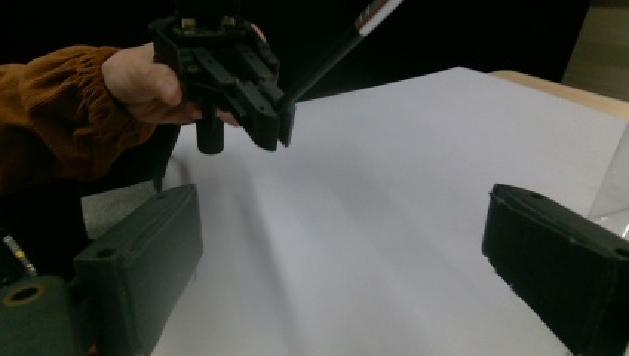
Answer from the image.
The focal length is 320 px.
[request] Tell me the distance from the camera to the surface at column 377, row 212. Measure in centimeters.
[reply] 27.1 centimetres
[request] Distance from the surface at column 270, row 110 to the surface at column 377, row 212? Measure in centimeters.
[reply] 14.5 centimetres
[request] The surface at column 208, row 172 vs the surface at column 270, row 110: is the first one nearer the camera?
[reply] No
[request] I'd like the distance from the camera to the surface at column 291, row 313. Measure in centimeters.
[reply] 20.1 centimetres
